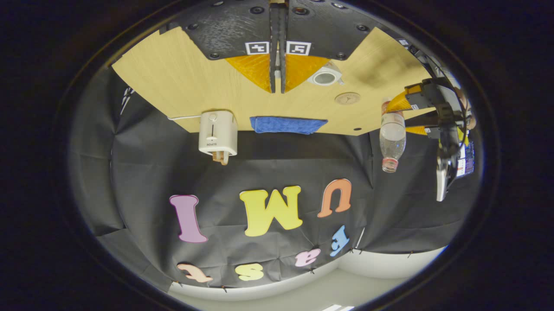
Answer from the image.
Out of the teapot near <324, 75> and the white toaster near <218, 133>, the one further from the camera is the white toaster.
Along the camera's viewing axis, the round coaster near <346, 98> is 38.9 cm out.
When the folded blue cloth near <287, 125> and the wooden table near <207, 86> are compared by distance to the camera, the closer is the wooden table.
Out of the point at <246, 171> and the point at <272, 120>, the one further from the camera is the point at <246, 171>.
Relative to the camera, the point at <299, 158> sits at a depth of 78.7 cm.
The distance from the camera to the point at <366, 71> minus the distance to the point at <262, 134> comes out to -51.1 cm.
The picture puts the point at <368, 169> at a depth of 100.2 cm.
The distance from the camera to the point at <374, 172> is 101.0 cm.
